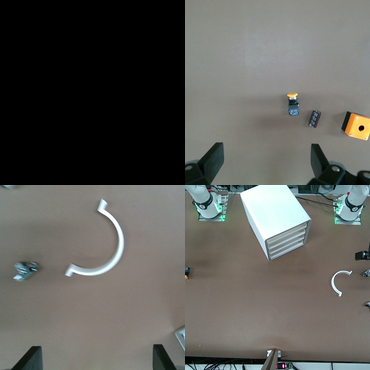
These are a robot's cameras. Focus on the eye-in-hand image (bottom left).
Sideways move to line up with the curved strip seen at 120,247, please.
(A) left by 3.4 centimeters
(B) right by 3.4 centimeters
B

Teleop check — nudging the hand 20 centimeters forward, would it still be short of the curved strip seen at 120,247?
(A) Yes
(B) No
A

